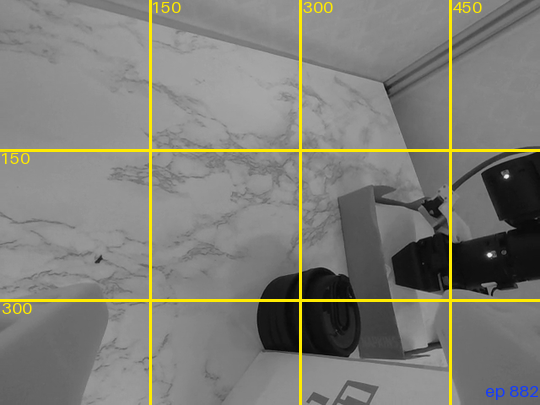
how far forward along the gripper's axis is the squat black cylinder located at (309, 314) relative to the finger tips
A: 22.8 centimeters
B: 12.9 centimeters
B: 12.9 centimeters
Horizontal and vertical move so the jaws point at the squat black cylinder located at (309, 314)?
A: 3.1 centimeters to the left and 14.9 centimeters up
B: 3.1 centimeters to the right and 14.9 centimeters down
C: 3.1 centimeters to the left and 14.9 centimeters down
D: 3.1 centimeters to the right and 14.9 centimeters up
B: 3.1 centimeters to the right and 14.9 centimeters down
